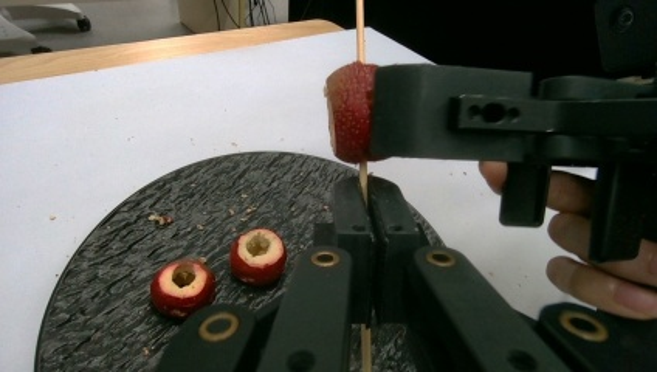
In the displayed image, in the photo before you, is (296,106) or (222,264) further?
(296,106)

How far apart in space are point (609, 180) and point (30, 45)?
185.4cm

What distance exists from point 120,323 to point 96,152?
0.15 m

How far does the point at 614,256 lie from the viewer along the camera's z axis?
0.10 m

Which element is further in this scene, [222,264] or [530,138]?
[222,264]

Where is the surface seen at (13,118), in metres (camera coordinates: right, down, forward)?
(-0.242, -0.052, 0.256)

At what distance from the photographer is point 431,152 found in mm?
89

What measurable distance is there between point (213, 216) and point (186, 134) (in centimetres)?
10.5

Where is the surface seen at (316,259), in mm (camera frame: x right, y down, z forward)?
(-3, 16, 73)

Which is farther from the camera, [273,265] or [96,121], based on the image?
[96,121]

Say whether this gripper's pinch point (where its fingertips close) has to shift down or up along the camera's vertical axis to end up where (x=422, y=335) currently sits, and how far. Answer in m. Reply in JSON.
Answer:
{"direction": "down", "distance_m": 0.024}

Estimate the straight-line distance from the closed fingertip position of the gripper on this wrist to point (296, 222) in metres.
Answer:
0.12

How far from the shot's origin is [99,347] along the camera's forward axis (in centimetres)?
14.4

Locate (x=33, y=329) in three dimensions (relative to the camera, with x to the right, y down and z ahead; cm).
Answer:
(-14.1, 6.8, 16.0)

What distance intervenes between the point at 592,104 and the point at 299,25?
526 mm

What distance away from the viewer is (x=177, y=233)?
196 millimetres

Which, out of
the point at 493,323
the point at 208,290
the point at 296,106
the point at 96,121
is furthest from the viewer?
the point at 296,106

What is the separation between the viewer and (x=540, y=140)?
9.0cm

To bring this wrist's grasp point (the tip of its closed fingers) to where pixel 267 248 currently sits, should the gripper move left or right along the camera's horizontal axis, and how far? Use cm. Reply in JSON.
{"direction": "left", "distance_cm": 4.4}

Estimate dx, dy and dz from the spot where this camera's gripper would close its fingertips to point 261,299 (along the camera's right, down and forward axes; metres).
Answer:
(-0.046, 0.054, 0.068)

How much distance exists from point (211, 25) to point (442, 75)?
1.82m

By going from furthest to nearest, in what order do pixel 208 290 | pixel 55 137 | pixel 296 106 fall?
pixel 296 106, pixel 55 137, pixel 208 290

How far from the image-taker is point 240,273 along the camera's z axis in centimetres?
17.7

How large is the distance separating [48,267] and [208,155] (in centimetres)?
12.3

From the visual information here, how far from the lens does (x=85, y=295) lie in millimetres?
156

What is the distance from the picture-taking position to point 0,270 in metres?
0.18

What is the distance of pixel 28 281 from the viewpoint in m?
0.17
